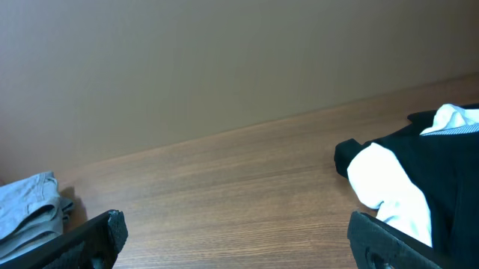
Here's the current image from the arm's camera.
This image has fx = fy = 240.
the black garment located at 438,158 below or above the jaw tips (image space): above
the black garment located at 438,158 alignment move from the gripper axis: right: 26cm, down: 9cm
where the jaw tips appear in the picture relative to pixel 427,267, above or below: above
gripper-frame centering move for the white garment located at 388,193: right: 17cm, down: 10cm
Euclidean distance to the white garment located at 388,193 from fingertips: 25cm
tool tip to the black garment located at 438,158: 34cm
